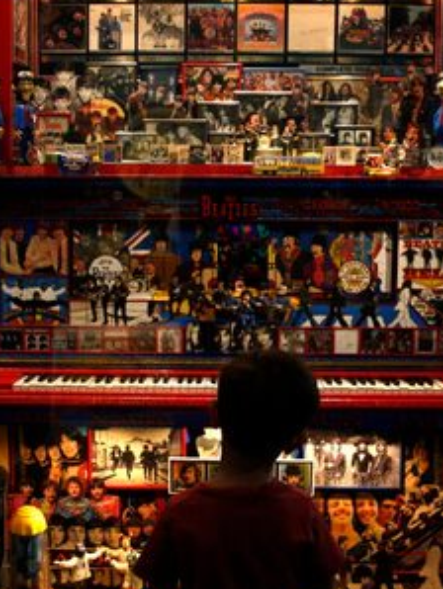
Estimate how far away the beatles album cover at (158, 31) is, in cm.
377.0
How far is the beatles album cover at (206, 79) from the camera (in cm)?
370.3
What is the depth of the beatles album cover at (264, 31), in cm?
375.0
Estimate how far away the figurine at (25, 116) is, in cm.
357.0
